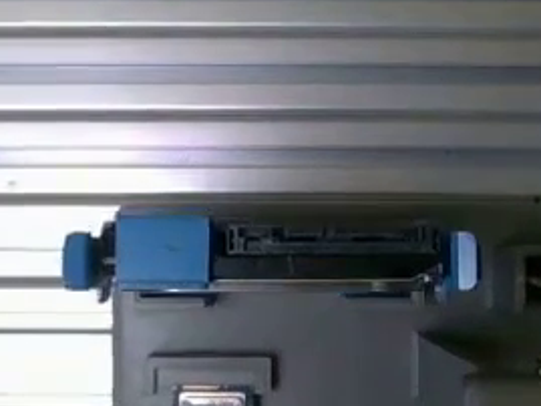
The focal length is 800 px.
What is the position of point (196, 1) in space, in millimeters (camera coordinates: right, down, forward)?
(-35, -95, 387)

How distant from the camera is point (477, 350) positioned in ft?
1.208

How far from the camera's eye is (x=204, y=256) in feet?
0.720

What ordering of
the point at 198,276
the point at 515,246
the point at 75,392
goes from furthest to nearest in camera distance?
the point at 75,392 > the point at 515,246 > the point at 198,276

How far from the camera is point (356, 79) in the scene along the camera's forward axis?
1.259ft

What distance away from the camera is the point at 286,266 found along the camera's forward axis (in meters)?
0.221

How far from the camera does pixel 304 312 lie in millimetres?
368

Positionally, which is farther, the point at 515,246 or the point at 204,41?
the point at 204,41

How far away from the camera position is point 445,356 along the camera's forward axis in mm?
324

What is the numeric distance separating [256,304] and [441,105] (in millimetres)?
129

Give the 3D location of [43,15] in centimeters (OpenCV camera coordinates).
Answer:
(-10.8, -8.9, 38.8)

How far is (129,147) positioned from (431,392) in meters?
0.181

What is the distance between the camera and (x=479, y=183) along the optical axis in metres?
0.379

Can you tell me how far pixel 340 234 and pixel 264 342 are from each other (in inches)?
6.14

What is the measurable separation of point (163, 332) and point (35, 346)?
0.211 ft

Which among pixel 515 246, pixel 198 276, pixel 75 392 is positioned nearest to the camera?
pixel 198 276

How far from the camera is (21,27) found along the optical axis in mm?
388

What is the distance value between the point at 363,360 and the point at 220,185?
0.107m

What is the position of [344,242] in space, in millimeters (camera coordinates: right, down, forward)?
(21, 11, 222)

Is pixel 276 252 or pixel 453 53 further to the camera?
pixel 453 53

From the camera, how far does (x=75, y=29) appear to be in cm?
38.7

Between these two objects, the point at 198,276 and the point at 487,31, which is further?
the point at 487,31

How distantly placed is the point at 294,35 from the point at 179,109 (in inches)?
2.56
